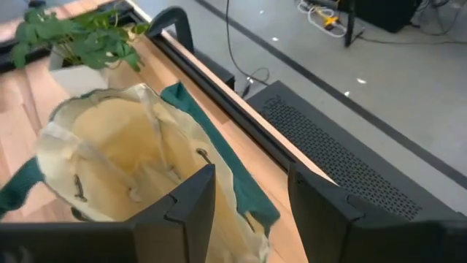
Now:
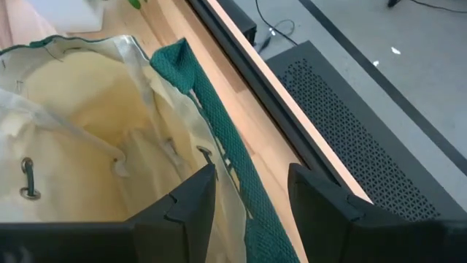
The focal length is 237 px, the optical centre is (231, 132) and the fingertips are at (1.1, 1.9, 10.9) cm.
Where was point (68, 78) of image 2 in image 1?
[98, 120]
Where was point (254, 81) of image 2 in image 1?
[236, 114]
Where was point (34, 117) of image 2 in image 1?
[78, 148]
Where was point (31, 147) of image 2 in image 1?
[76, 170]
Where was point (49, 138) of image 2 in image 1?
[86, 165]
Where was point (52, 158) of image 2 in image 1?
[89, 181]
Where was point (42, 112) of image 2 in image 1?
[83, 144]
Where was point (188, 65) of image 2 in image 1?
[184, 97]
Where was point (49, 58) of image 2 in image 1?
[90, 105]
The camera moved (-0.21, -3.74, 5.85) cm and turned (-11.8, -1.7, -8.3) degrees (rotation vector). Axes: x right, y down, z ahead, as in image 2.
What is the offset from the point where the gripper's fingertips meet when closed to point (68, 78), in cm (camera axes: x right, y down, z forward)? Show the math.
Match in image 1: (98, 120)
Lens distortion: small
With the camera's turn undone = (98, 120) rotated by (11.8, 1.7, 8.3) degrees = (109, 51)
Parallax in x = 109 − 68 = 41 px
Pixels from centre = 109 − 231 = -122 px
Depth = (focal length × move right − pixels from centre × move ahead) ÷ parallax = (237 × (-0.21) − (-122) × 5.85) ÷ 41 = (-49.77 − (-713.7)) ÷ 41 = 663.93 ÷ 41 = 16.2 cm
Right of the camera = (x − centre x) × depth ÷ focal length = (68 − 231) × 16.2 ÷ 237 = -11.1 cm
Down from the camera = (y − centre y) × depth ÷ focal length = (78 − 132) × 16.2 ÷ 237 = -3.7 cm
Offset = (right, down, depth) − fingertips = (-11.1, -3.7, 16.2) − (1.1, 1.9, 10.9) = (-12.2, -5.6, 5.3) cm
Would closing now pinch that exact spot? no
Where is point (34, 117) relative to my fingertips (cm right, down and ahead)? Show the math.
Match in image 1: (78, 148)
Lens distortion: small
With the camera's turn undone = (78, 148) rotated by (11.8, 1.7, 8.3) degrees = (88, 77)
Parallax in x = 88 − 34 = 54 px
Pixels from centre = 88 − 231 = -143 px
Depth = (focal length × move right − pixels from centre × move ahead) ÷ parallax = (237 × (-0.21) − (-143) × 5.85) ÷ 54 = (-49.77 − (-836.55)) ÷ 54 = 786.78 ÷ 54 = 14.6 cm
Right of the camera ≈ -12.3 cm
Down from the camera ≈ -1.0 cm
Offset = (right, down, depth) − fingertips = (-12.3, -1.0, 14.6) − (1.1, 1.9, 10.9) = (-13.4, -2.9, 3.7) cm
Would closing now pinch that exact spot? no
